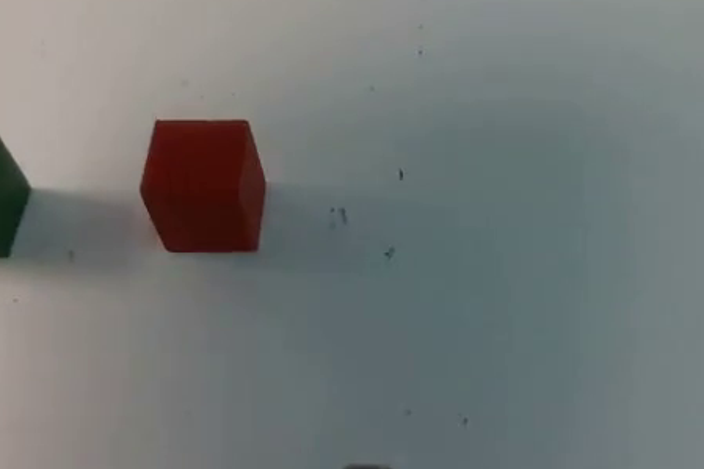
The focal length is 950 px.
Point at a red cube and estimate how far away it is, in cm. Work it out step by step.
Pixel: (204, 181)
Opposite edges: (203, 121), (203, 251)
Apparent size = 251 - 121 = 130 px
Real size ≈ 6.9 cm
Depth = focal length × real size / apparent size = 950 × 6.9 / 130 = 50.4 cm
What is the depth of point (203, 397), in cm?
46.7
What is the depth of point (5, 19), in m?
0.633
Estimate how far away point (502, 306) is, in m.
0.490
